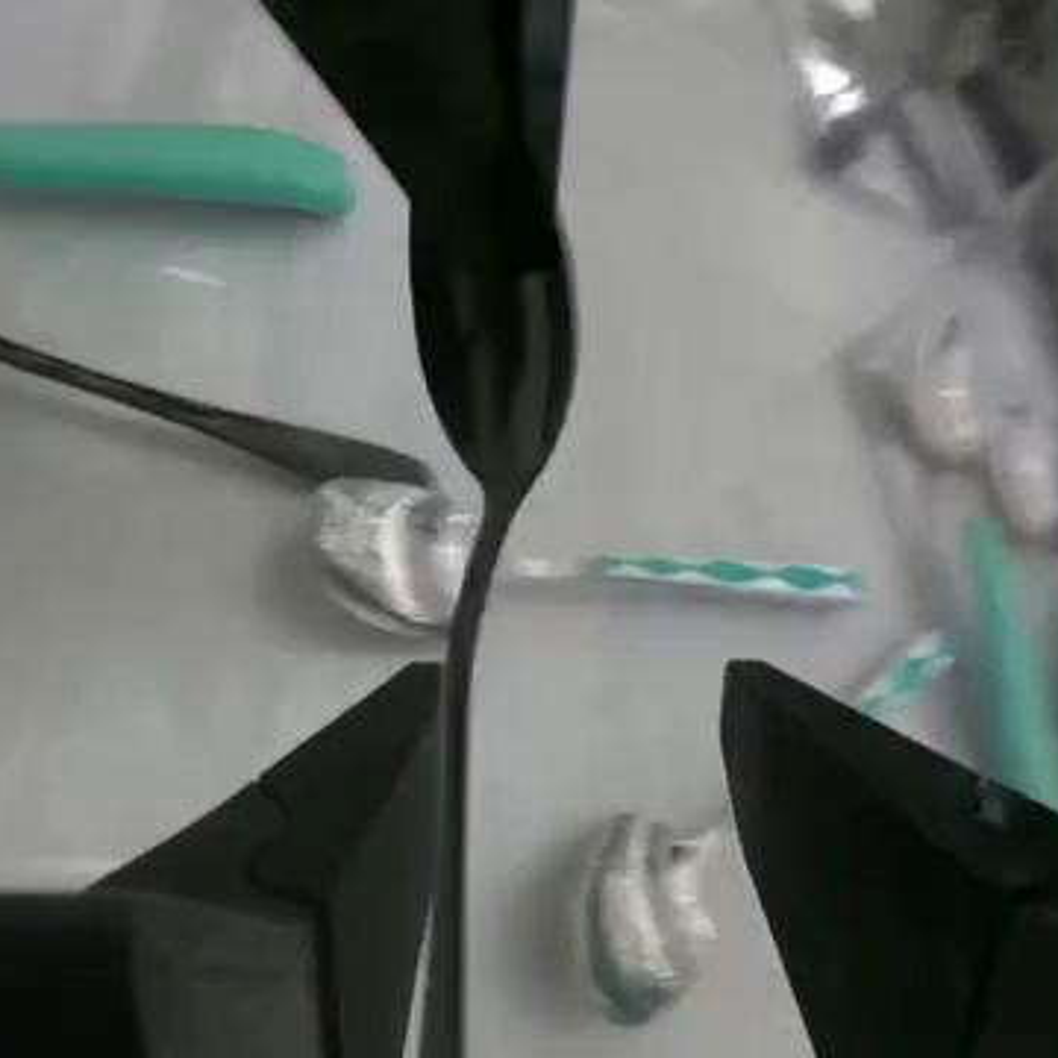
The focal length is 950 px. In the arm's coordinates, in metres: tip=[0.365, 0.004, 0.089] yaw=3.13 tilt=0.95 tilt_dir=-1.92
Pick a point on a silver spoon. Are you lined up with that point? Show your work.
Silver spoon: pixel (398, 533)
Where the gripper would land if it went straight down: (334, 850)
Gap right in the picture ~ 0.002 m
Gap up in the picture ~ 0.062 m
Picture right, in the arm's axes = (cos(yaw), sin(yaw)) = (cos(3.13), sin(3.13)) = (-1.000, 0.012)
Picture up, in the arm's axes = (-sin(yaw), cos(yaw)) = (-0.012, -1.000)
Move = gap right * picture right + gap up * picture up = 0.002 * (-1.000, 0.012) + 0.062 * (-0.012, -1.000) = (-0.003, -0.062) m
New position = tip + move = (0.365, 0.004) + (-0.003, -0.062) = (0.362, -0.058) m
Distance to move = sqrt((-0.003)**2 + (-0.062)**2) = 0.062 m
Lined up (within 0.02 m)? 0.062 >= 0.02, so no
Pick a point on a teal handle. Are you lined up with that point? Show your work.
Teal handle: pixel (207, 163)
Where the gripper would land if it went straight down: (334, 850)
Gap right in the picture ~ -0.053 m
Gap up in the picture ~ 0.151 m
Picture right, in the arm's axes = (cos(yaw), sin(yaw)) = (cos(3.13), sin(3.13)) = (-1.000, 0.012)
Picture up, in the arm's axes = (-sin(yaw), cos(yaw)) = (-0.012, -1.000)
Move = gap right * picture right + gap up * picture up = -0.053 * (-1.000, 0.012) + 0.151 * (-0.012, -1.000) = (0.051, -0.152) m
New position = tip + move = (0.365, 0.004) + (0.051, -0.152) = (0.416, -0.148) m
Distance to move = sqrt(0.051**2 + (-0.152)**2) = 0.160 m
Lined up (within 0.02 m)? 0.160 >= 0.02, so no
